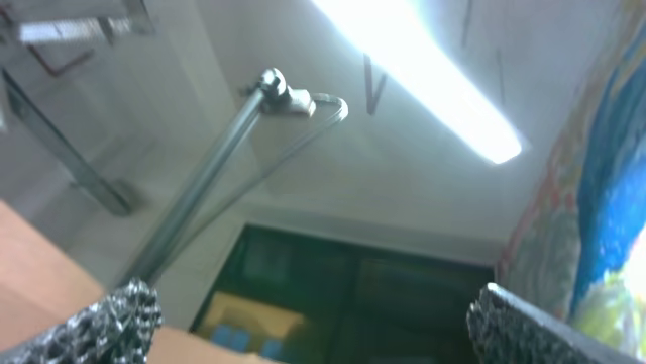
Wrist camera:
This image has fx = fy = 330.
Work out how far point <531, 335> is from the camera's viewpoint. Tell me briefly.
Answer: Looks like 0.07 m.
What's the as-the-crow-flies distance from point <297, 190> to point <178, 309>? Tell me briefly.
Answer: Estimated: 1.64 m.
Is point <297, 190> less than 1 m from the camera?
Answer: nope
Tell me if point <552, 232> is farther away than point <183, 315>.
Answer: nope
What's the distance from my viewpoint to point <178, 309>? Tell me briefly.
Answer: Its depth is about 3.16 m.
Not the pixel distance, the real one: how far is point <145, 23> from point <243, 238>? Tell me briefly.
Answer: Looks like 2.32 m.
